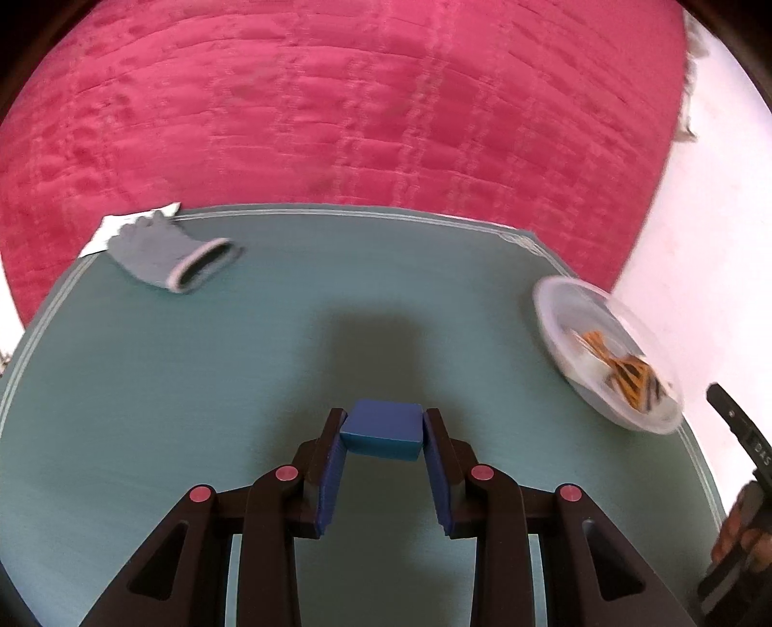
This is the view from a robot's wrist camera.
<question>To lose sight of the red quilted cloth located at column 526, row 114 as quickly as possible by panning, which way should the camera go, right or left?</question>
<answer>Left</answer>
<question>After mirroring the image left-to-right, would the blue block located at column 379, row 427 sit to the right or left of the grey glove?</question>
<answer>Left</answer>
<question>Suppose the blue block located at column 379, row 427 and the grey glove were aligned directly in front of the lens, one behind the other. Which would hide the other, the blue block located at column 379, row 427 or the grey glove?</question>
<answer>The blue block</answer>
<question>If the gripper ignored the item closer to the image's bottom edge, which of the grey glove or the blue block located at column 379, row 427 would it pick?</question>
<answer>The grey glove</answer>
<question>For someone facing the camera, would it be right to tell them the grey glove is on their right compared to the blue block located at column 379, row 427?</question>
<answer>Yes</answer>
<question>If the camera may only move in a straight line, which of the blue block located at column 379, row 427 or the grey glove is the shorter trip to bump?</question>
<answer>The blue block</answer>
